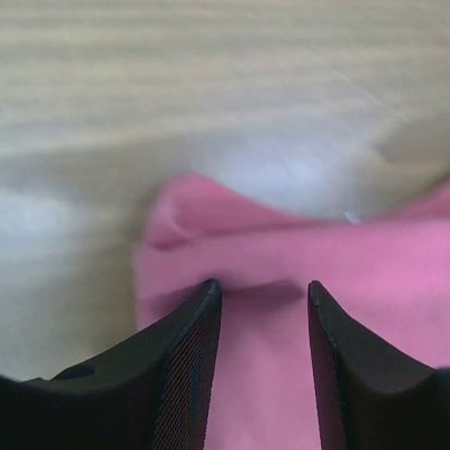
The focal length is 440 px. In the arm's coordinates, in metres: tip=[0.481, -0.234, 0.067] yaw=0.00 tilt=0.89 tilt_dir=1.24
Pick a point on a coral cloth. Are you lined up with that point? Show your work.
Coral cloth: pixel (449, 275)
Going straight down, the gripper lands at: (242, 281)
Offset right in the image: about 0.104 m
Offset up in the image: about -0.004 m
Image right, in the arm's axes = (cos(yaw), sin(yaw)) = (cos(0.00), sin(0.00)) = (1.000, 0.000)
Image up, in the arm's axes = (-sin(yaw), cos(yaw)) = (0.000, 1.000)
Move = offset right * image right + offset up * image up = 0.104 * (1.000, 0.000) + (-0.004) * (0.000, 1.000) = (0.104, -0.004) m
Target = tip + move = (0.481, -0.234) + (0.104, -0.004) = (0.585, -0.238) m
Length of the move = sqrt(0.104^2 + (-0.004)^2) = 0.104 m
Lined up (within 0.02 m)? 0.104 >= 0.02, so no
